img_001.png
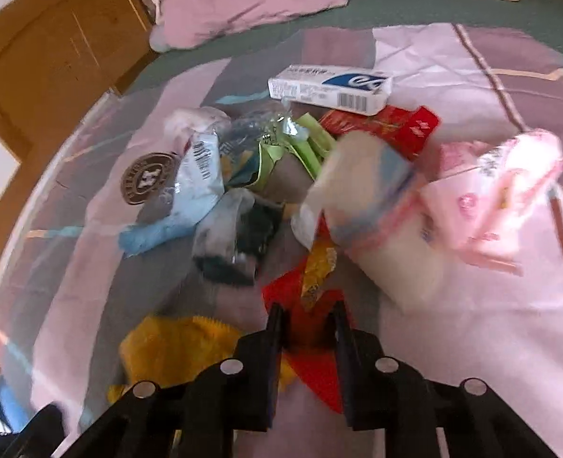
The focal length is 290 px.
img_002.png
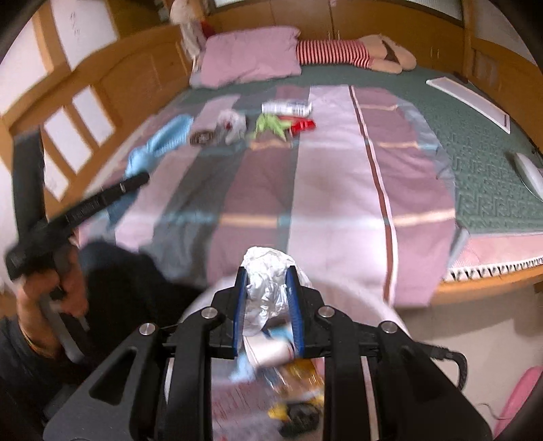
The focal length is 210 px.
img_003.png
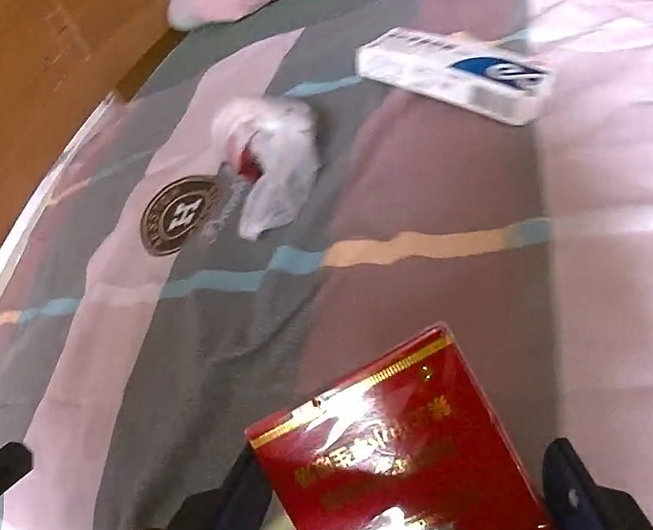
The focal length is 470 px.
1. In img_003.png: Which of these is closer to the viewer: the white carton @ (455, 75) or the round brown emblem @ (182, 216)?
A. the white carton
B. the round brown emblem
A.
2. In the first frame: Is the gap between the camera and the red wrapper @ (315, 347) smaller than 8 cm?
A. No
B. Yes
A.
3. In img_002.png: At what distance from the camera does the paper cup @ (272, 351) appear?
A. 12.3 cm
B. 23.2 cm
B.
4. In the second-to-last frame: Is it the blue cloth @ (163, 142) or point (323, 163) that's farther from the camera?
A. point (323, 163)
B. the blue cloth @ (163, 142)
A.
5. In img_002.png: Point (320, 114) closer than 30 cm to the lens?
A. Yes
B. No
B.
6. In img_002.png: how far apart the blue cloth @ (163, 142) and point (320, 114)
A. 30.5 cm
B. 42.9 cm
B.
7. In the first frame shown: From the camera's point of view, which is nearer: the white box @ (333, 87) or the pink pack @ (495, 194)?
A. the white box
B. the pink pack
B.
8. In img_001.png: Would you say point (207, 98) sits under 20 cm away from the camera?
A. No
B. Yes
A.
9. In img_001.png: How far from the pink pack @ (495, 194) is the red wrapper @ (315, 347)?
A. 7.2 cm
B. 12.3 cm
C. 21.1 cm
B.
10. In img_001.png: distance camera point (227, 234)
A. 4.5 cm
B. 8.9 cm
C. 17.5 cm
C.
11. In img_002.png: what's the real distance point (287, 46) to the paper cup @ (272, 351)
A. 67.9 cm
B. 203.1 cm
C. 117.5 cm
C.
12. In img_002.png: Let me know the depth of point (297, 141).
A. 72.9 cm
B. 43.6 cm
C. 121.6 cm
B.
